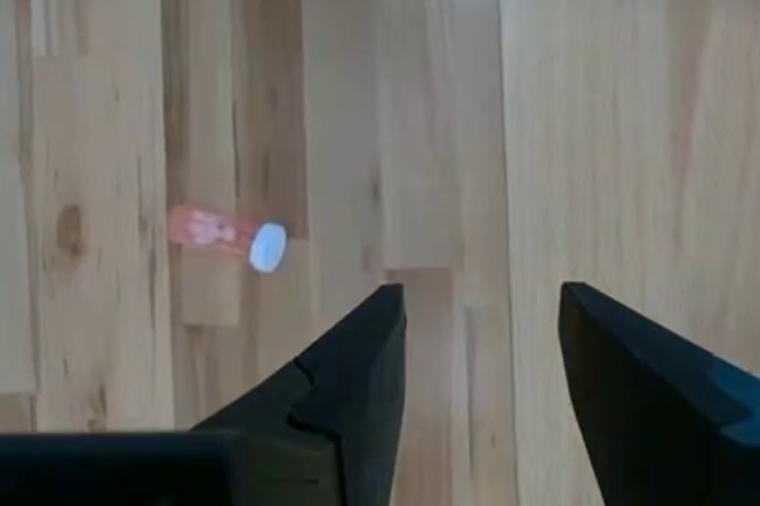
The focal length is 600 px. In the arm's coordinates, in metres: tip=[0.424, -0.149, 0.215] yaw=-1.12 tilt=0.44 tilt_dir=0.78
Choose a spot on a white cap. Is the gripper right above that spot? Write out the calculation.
White cap: at (269, 241)
Going straight down, the gripper lands at: (505, 279)
Offset right in the picture ≈ -0.136 m
Offset up in the picture ≈ 0.010 m
Picture right, in the arm's axes = (cos(yaw), sin(yaw)) = (cos(-1.12), sin(-1.12)) = (0.436, -0.900)
Picture up, in the arm's axes = (-sin(yaw), cos(yaw)) = (0.900, 0.436)
Move = offset right × picture right + offset up × picture up = -0.136 × (0.436, -0.900) + 0.010 × (0.900, 0.436) = (-0.050, 0.127) m
Goal = tip + move = (0.424, -0.149) + (-0.050, 0.127) = (0.374, -0.022) m
Length of the move = √((-0.050)² + 0.127²) = 0.136 m
Lined up (within 0.02 m)? 0.136 ≥ 0.02, so no
